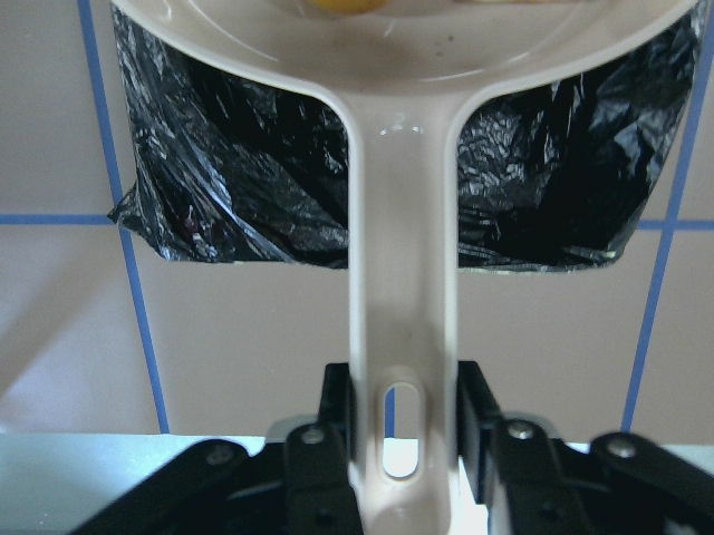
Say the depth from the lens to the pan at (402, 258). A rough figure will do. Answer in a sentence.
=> The camera is separated from the pan at (402, 258) by 6 in.
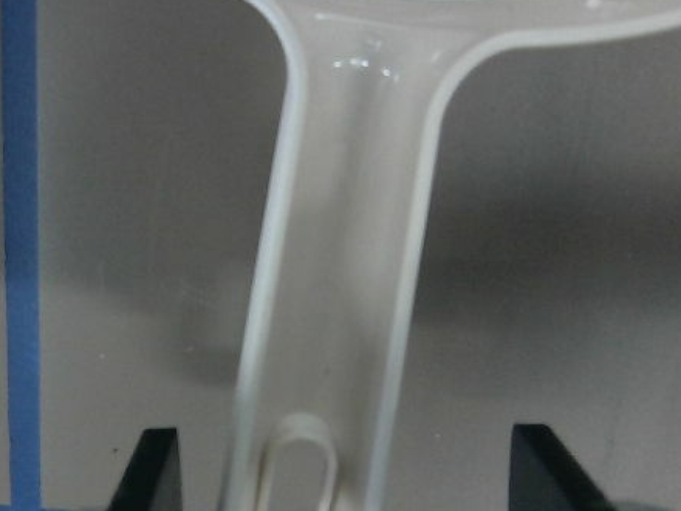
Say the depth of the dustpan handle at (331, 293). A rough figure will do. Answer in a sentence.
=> The camera is separated from the dustpan handle at (331, 293) by 6 in.
